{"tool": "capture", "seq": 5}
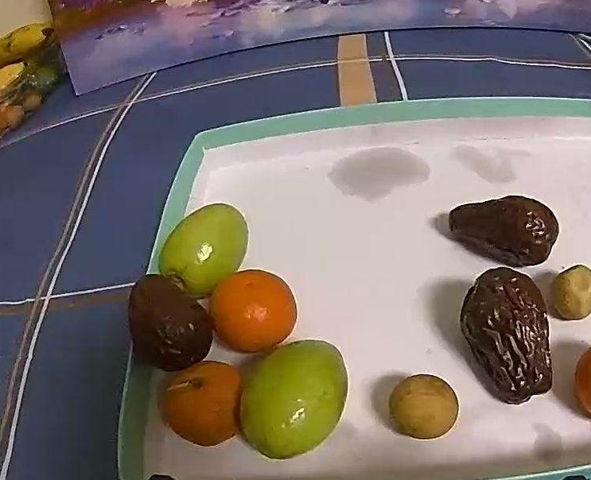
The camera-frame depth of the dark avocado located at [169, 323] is 19.3 centimeters.
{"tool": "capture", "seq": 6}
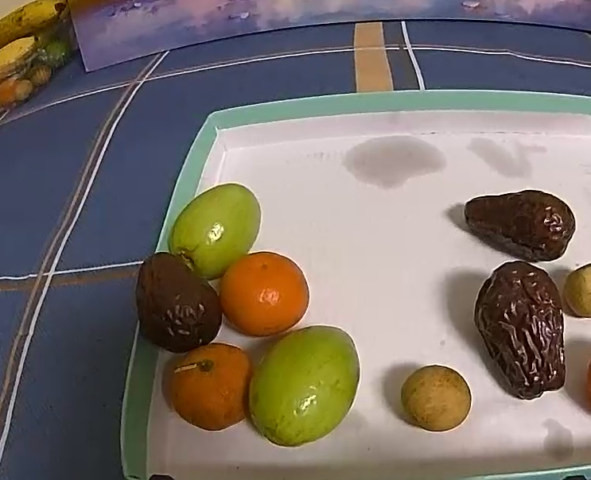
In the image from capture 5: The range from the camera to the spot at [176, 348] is 19.2 centimeters.
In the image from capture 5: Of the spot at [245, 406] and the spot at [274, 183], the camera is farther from the spot at [274, 183].
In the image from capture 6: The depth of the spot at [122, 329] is 24.1 centimeters.
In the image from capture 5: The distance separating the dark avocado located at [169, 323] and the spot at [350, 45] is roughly 33.9 centimeters.
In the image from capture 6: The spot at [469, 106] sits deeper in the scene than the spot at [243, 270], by 8.3 centimeters.
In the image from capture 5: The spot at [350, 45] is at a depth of 43.4 centimeters.
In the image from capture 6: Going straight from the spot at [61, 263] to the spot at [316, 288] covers 16.8 centimeters.
